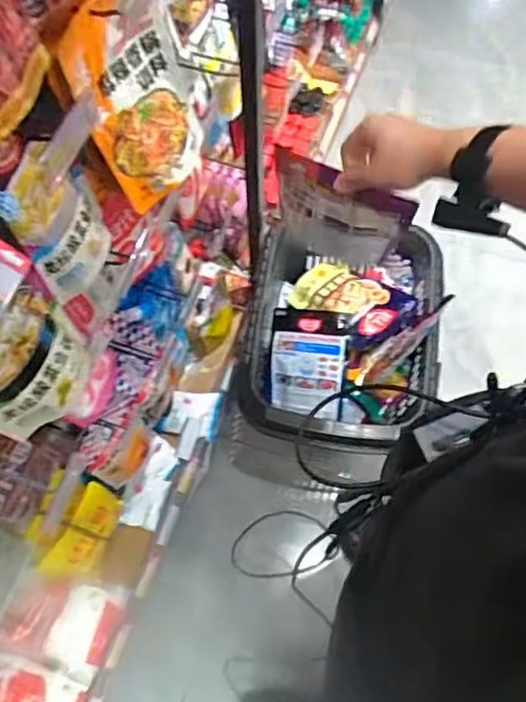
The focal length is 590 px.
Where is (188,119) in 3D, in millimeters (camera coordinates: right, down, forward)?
(-108, -336, 859)

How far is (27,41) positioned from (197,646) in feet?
4.313

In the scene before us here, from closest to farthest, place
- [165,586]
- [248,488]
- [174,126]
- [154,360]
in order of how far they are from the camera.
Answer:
[174,126] → [154,360] → [165,586] → [248,488]

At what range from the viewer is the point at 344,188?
69.4cm

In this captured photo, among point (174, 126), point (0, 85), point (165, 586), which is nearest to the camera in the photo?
point (0, 85)

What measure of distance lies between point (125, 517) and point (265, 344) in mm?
516

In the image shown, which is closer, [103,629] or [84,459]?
[84,459]

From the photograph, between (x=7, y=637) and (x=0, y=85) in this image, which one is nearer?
(x=0, y=85)

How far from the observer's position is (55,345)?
70.6 centimetres

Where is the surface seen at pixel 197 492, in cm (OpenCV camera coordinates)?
(-16.3, 35.2, 146.9)

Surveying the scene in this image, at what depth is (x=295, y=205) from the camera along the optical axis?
802 millimetres

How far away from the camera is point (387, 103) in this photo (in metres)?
2.315

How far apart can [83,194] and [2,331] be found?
253 millimetres

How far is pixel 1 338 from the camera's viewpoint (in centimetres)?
62.5

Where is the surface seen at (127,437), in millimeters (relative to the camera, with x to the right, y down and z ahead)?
(-276, 175, 1197)

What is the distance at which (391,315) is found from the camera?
4.511 feet

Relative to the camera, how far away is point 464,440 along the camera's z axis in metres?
0.524

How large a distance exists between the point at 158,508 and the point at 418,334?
70.3 cm

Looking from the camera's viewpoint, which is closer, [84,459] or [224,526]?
[84,459]

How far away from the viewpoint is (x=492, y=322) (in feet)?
6.224

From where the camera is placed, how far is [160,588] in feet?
4.484

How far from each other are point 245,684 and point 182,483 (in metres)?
0.465

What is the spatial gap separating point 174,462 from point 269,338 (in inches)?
14.76
